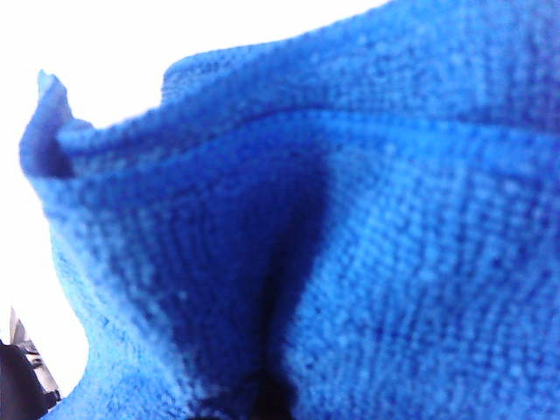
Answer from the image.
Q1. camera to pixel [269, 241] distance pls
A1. Pixel [269, 241] sits about 7.2 centimetres away.

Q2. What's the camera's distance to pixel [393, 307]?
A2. About 6.4 centimetres.

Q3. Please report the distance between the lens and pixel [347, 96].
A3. I'd say 6.3 centimetres.

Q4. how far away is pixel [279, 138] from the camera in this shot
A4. Close to 6.4 centimetres.

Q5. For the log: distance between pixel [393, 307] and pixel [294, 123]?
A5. It's about 3.4 centimetres.

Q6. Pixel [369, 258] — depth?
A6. Roughly 6.5 centimetres from the viewpoint.

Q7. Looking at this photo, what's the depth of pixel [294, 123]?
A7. It's 6.4 centimetres away.

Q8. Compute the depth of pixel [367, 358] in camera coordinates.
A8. I'd estimate 6.8 centimetres.

